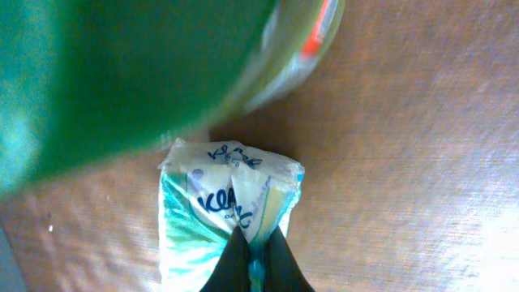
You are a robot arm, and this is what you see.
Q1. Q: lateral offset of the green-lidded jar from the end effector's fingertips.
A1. left by 0.054 meters

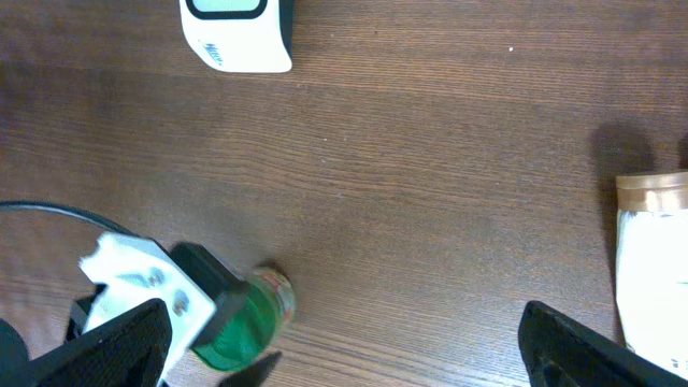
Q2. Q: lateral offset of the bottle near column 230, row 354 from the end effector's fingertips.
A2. left by 0.082 meters

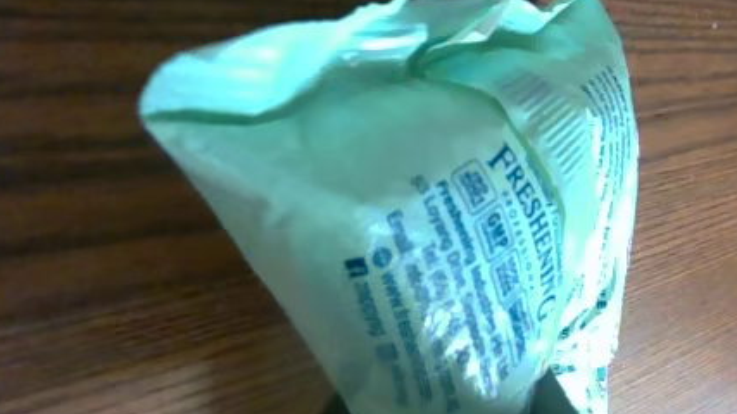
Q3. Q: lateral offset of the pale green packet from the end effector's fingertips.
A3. left by 0.005 meters

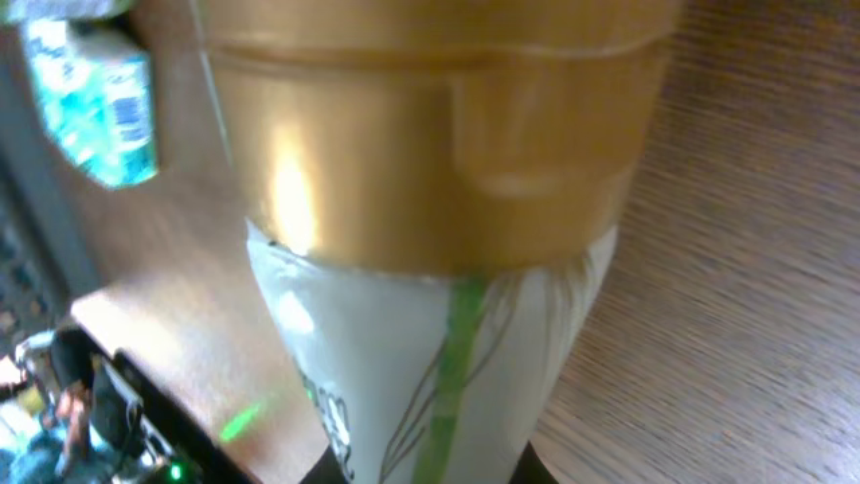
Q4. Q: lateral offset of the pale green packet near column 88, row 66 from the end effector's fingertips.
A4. left by 0.142 meters

